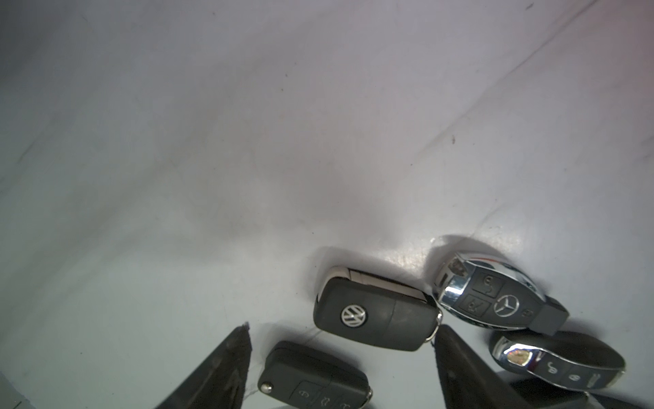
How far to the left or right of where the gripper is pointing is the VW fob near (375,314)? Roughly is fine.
right by 2 centimeters
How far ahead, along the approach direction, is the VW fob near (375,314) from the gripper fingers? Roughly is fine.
2 centimeters
